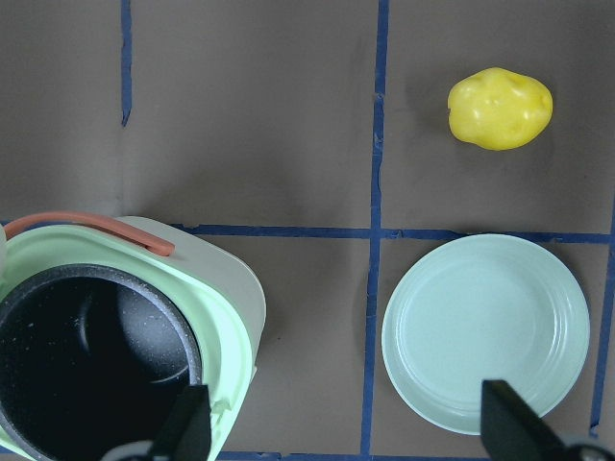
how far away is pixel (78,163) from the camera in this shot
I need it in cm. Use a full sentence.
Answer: The image puts pixel (78,163) at a depth of 43.4cm.
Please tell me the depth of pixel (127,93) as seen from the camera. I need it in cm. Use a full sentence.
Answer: Looking through the camera, pixel (127,93) is about 42.7cm away.
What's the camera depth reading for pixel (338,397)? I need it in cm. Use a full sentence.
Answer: The z-distance from the camera to pixel (338,397) is 45.9cm.
